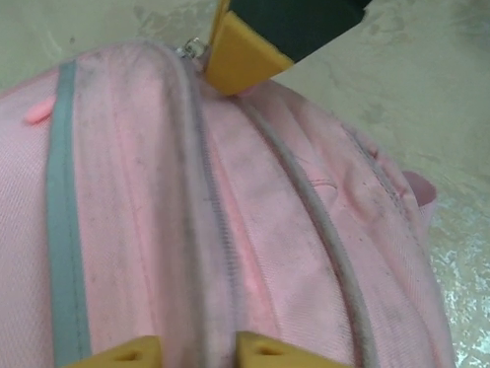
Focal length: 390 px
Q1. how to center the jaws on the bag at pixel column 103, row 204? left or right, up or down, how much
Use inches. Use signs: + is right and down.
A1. -1.3, -0.6

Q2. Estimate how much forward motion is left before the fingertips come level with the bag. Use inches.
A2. 2.0

